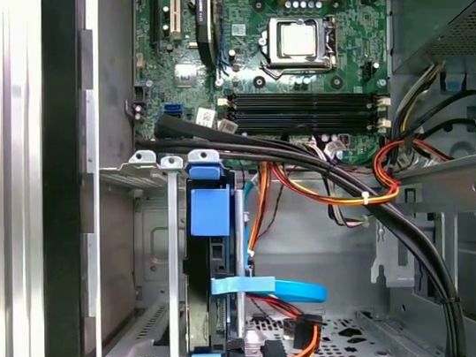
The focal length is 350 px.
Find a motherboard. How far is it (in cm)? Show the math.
Location: (264, 68)
Edge pixels: (134, 82), (387, 82)
Size in pixels = 387 - 134 = 253 px
Real size ≈ 24.2 cm
Distance from the camera = focal length · real size / size in pixels = 350 · 24.2 / 253 = 33.5 cm
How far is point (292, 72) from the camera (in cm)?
33.4
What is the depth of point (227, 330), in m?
0.20
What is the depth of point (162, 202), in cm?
34.6
